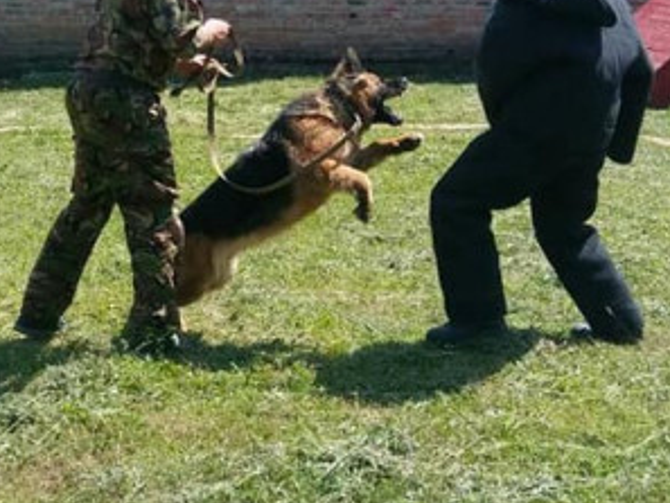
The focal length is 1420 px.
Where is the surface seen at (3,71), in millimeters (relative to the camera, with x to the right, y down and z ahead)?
(-3823, -2079, 16091)

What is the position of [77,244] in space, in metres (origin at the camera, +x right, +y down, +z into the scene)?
(-1.06, -0.03, 5.83)

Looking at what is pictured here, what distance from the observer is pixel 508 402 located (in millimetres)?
5374

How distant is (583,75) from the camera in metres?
5.71

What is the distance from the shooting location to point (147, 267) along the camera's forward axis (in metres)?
5.78

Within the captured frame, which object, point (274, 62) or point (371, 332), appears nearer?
point (371, 332)

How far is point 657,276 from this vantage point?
7399 mm

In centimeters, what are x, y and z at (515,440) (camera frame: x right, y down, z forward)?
(62, 65, 499)

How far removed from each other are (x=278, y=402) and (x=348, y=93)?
63.7 inches

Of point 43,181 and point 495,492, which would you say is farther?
point 43,181

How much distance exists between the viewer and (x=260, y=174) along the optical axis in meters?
6.12

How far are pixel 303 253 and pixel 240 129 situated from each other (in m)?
4.75

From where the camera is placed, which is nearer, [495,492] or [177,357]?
[495,492]

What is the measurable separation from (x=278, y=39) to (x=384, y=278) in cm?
1030

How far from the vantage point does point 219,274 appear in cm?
620

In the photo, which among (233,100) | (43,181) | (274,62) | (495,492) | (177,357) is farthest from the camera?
(274,62)

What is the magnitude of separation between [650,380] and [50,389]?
7.67ft

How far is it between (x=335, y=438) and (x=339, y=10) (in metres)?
12.9

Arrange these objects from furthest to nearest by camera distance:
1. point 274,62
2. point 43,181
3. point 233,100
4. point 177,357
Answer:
point 274,62
point 233,100
point 43,181
point 177,357

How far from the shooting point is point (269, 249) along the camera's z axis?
7834 mm

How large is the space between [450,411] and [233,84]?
11160 millimetres

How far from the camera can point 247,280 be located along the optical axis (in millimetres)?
7157

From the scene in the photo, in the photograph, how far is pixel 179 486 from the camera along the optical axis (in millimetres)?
4538
